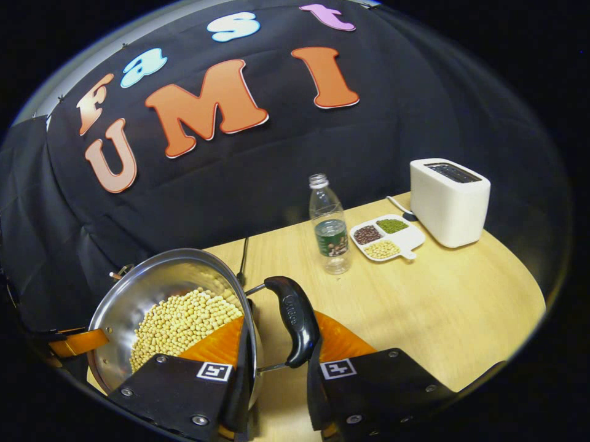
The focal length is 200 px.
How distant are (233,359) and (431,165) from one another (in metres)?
0.572

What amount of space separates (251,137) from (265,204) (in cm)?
25.5

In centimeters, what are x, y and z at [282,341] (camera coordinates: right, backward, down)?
(-1.5, -27.9, 23.4)

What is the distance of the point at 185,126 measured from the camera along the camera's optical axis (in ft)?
1.539

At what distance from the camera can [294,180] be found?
63.1 centimetres

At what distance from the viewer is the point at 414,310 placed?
0.850 ft

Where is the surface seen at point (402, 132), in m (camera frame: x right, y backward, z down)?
(0.407, -0.579, -0.369)

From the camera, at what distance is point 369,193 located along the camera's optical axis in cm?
69.0

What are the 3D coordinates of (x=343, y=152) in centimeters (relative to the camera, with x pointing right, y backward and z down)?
(16.7, -60.5, -25.7)

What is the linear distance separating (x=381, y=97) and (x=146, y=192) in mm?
910

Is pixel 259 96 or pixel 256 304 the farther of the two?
pixel 259 96

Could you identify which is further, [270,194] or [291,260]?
[270,194]

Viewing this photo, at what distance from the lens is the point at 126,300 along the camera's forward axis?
186mm

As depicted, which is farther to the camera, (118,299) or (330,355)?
(118,299)

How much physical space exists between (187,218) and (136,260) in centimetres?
38.4

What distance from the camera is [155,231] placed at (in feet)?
2.011

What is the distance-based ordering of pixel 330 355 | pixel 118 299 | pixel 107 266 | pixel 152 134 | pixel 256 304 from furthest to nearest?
pixel 107 266 > pixel 152 134 > pixel 256 304 > pixel 118 299 > pixel 330 355

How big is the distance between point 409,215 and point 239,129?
569 mm

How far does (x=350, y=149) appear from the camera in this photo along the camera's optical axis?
1.973 feet

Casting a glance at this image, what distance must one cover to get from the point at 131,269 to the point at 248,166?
479mm

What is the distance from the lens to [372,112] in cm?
53.7

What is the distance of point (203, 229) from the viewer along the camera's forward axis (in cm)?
65.4

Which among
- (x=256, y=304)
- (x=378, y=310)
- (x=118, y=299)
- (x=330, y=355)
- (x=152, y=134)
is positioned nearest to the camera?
(x=330, y=355)
